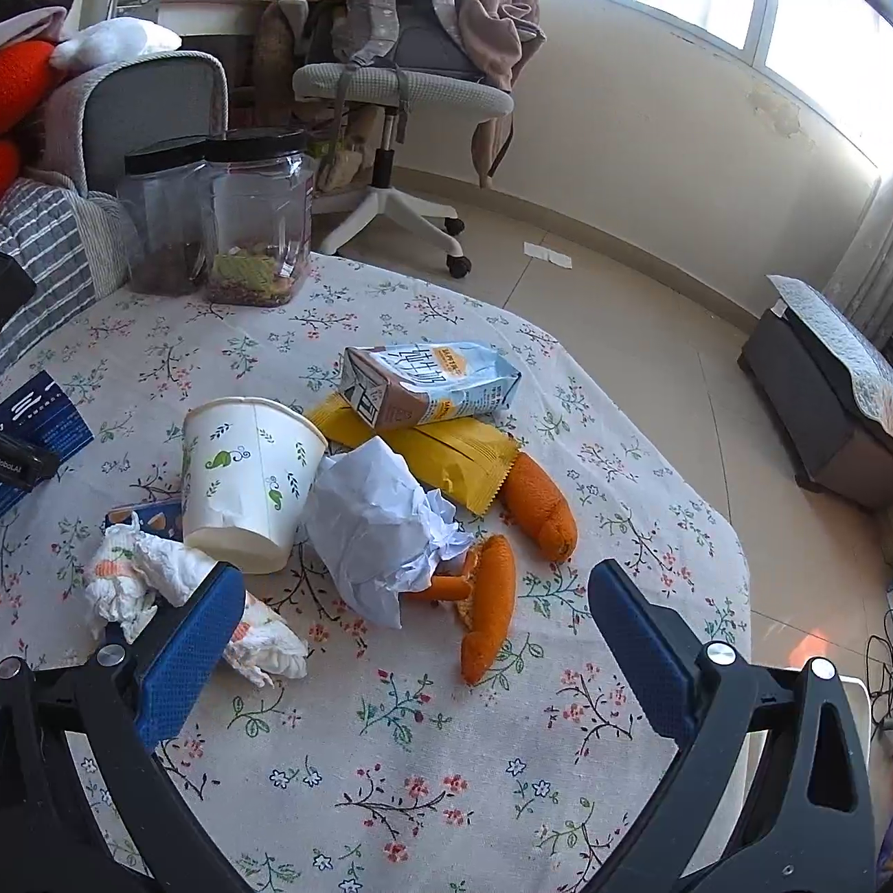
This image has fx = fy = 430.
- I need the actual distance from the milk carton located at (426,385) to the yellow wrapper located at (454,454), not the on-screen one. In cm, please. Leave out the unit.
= 4.5
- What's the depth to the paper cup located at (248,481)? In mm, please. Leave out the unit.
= 185
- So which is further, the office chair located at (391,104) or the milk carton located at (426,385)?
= office chair
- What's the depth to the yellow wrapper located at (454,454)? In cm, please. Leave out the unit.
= 25.4
